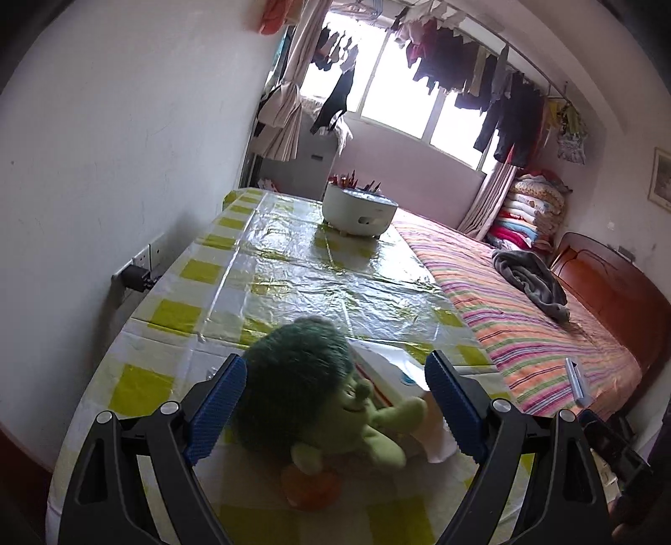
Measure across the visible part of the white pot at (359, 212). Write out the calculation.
Real size ≈ 20.4 cm
Edges: (322, 203), (391, 221)
Size in the image = sqrt((391 - 322)^2 + (221 - 203)^2) = 71 px
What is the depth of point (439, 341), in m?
0.396
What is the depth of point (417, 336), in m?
0.389
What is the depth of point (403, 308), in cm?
45.2
